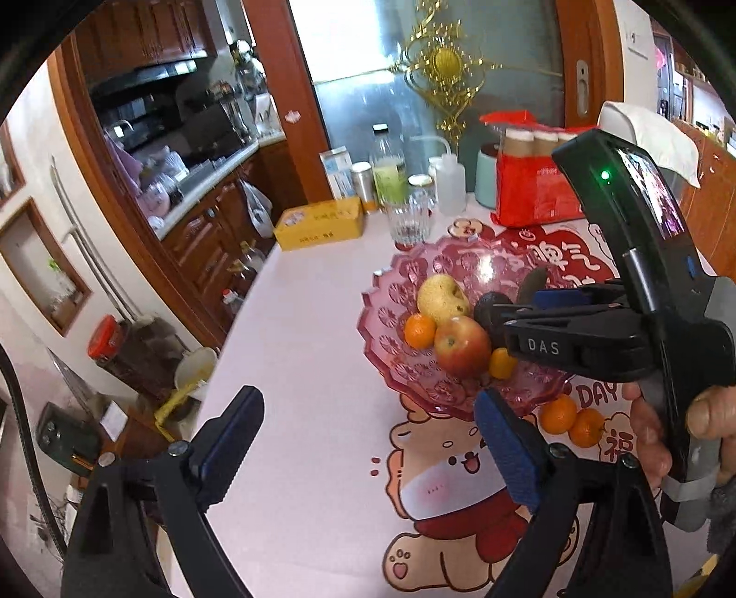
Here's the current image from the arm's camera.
Prompt: Measure how far the surface at (473, 509) and the surface at (559, 221) are from each other. Measure in inches. Roughly is fine.
Response: It's about 23 inches.

Prompt: Measure how far the surface at (524, 141) and the surface at (540, 420) are from each other. Measure in inches. Roughly is fine.
Response: It's about 17 inches.

Prompt: Measure how far the surface at (306, 314) and the surface at (204, 169) are from each other. Measure in inches. Roughly is fine.
Response: It's about 56 inches.

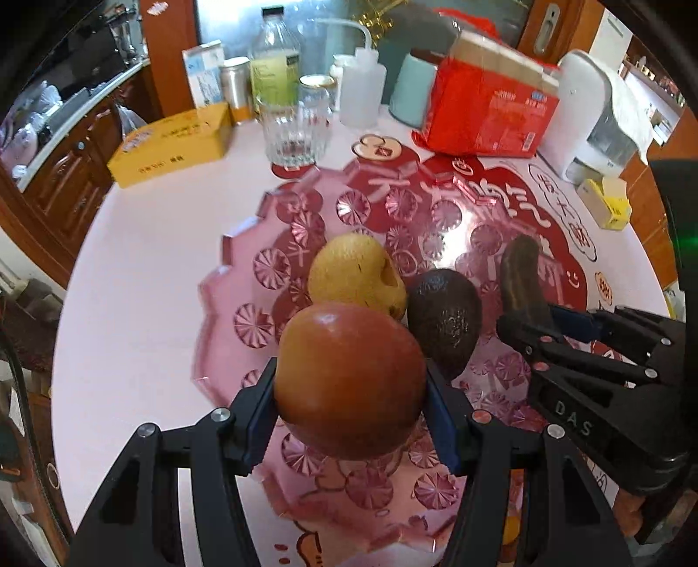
Prompt: Measure how far the surface at (395, 339) and the surface at (431, 503) are from each other. Measure in inches. Roughly is fine.
Response: It's about 4 inches.

Prompt: Measure how far the surface at (297, 457) and the surface at (448, 249) are from each other. Measure in inches. Roughly is fine.
Response: It's about 8 inches.

Prompt: Measure how far the surface at (529, 425) and the surface at (196, 125) are from each other. Measure in inches. Roughly is fine.
Response: It's about 19 inches.

